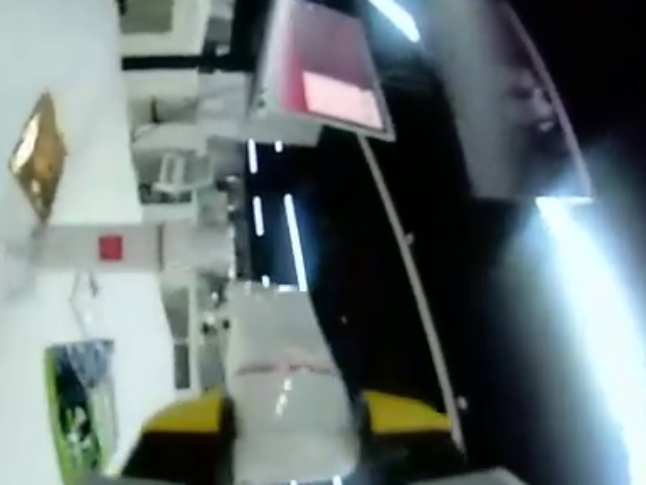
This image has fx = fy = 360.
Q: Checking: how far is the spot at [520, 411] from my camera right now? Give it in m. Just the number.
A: 1.923
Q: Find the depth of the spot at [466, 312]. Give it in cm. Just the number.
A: 258.8
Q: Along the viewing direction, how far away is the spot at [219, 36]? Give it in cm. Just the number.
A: 372.9
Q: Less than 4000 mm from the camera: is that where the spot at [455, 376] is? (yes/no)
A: yes
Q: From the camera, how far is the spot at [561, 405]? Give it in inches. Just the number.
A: 64.7
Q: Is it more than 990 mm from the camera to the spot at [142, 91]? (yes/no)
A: yes
